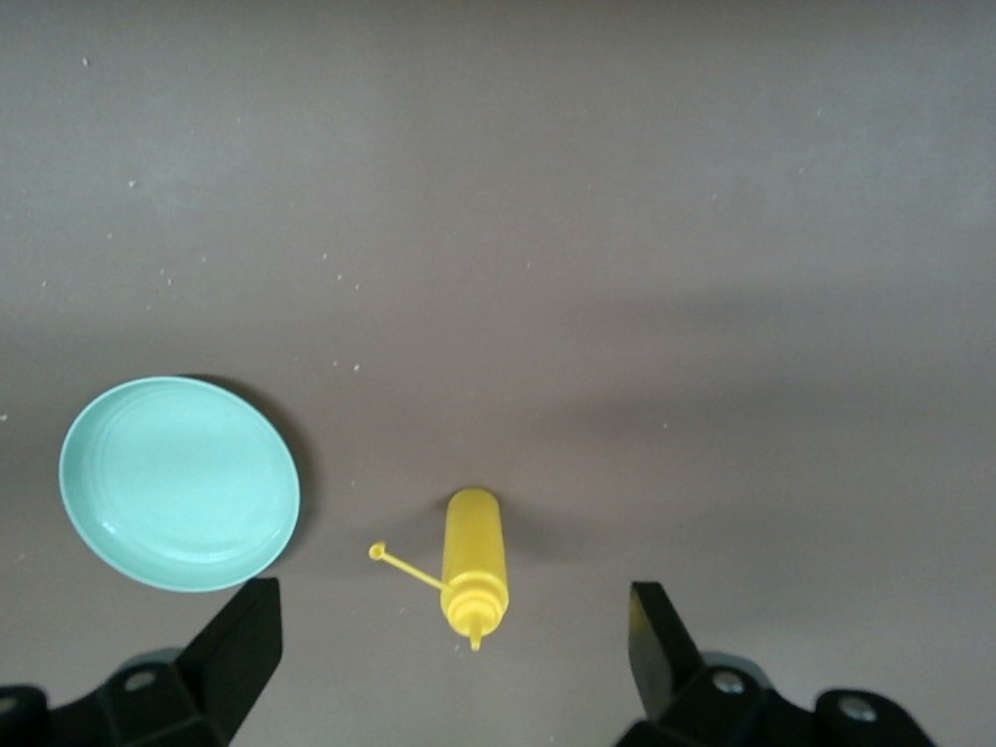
1. If the mint-green plate at (178, 478) gets towed away from the middle of the image, which side goes last, left or right?
right
2. Suppose another picture is butted against this photo's right edge. Is the mint-green plate at (178, 478) nearer that shared border than the opposite edge?
no
